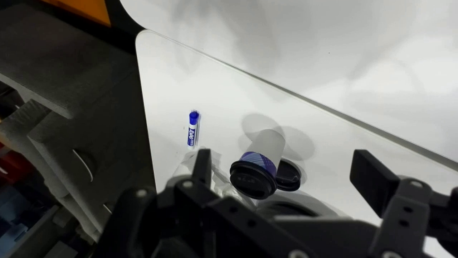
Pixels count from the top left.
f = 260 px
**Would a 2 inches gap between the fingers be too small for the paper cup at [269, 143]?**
Yes

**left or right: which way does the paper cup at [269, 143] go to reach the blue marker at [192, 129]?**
Left

